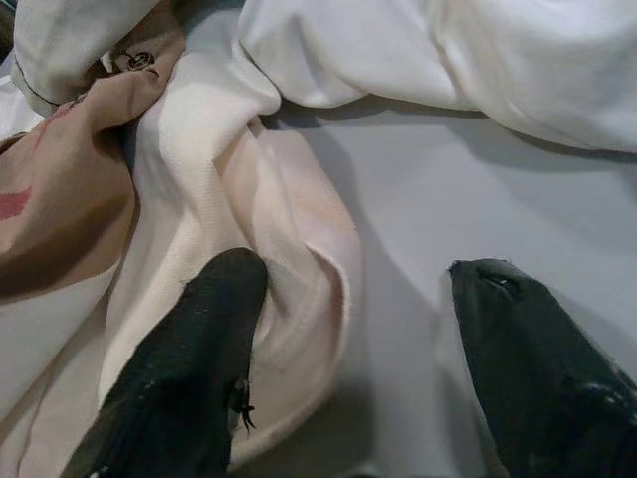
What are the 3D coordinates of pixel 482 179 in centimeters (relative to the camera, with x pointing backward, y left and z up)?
(-11.4, -4.6, 1.7)

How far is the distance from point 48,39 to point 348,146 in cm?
11.2

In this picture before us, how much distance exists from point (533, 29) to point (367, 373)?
9.0 centimetres

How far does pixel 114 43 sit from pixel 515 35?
13.6 centimetres

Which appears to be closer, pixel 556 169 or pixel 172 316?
pixel 172 316

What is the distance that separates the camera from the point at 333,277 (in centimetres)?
10.4

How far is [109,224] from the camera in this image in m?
0.126

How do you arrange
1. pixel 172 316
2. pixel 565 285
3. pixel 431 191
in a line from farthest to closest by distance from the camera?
pixel 431 191 → pixel 565 285 → pixel 172 316

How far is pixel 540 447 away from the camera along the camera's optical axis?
0.211 ft

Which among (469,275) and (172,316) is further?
(469,275)

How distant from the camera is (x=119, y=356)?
117 millimetres

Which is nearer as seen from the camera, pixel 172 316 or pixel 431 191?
pixel 172 316

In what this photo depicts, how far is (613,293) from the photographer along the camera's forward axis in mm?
89

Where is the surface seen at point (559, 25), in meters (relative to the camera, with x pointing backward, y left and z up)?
(-0.085, -0.051, 0.046)

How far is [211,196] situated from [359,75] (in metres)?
0.060

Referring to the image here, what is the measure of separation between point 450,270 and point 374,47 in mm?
71

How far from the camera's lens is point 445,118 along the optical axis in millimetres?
127

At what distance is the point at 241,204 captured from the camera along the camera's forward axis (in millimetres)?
111

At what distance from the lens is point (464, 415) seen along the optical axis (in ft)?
0.302

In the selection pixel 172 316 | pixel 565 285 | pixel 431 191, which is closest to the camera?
pixel 172 316

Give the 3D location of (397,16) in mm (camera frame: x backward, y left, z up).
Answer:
(-118, -23, 67)

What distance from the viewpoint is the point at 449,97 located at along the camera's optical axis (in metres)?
0.120

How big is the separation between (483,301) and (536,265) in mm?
22
